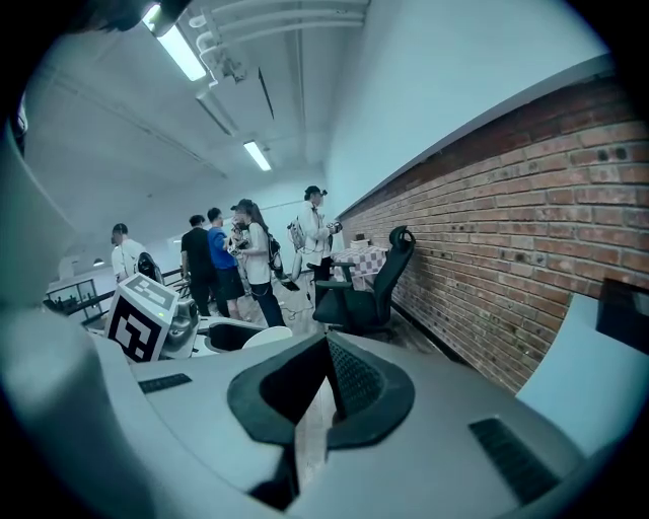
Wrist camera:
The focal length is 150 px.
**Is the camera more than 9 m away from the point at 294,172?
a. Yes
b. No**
b

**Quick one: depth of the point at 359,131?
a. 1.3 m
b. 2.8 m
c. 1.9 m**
a

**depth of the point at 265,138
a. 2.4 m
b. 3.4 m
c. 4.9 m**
a

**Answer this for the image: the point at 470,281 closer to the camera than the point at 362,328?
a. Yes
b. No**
a

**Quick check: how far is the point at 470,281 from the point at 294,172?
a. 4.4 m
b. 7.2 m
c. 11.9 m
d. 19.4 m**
a

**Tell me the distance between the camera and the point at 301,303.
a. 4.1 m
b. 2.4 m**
b

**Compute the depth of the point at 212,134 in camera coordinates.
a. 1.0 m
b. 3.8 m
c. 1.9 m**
c

